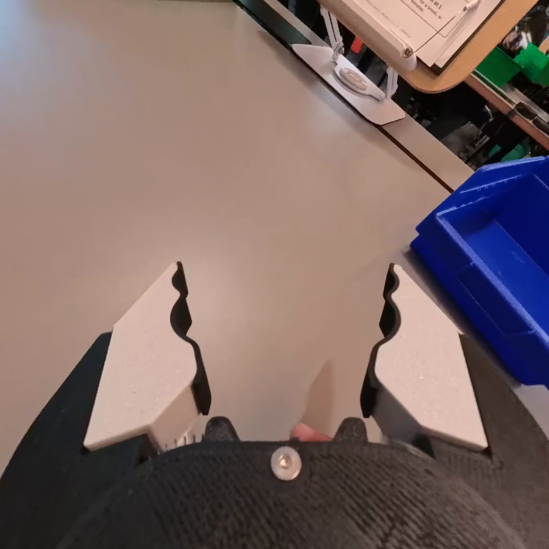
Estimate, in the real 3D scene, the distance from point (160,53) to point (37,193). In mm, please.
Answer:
249 millimetres
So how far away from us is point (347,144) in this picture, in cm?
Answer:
38.3 centimetres
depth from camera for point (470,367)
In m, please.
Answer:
0.070 metres
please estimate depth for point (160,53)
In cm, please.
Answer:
31.9 centimetres
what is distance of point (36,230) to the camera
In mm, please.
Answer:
167 millimetres
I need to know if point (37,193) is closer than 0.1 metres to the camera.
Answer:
nope
